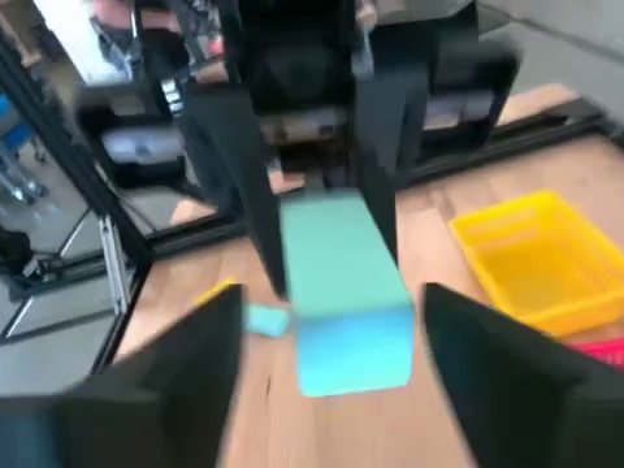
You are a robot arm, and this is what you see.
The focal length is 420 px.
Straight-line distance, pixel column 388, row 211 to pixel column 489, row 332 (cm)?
It comes to 8 centimetres.
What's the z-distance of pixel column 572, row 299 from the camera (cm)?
I'd estimate 41 centimetres.
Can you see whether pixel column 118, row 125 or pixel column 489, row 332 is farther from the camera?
Looks like pixel column 118, row 125.
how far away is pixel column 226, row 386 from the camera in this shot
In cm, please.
Close to 9 centimetres.
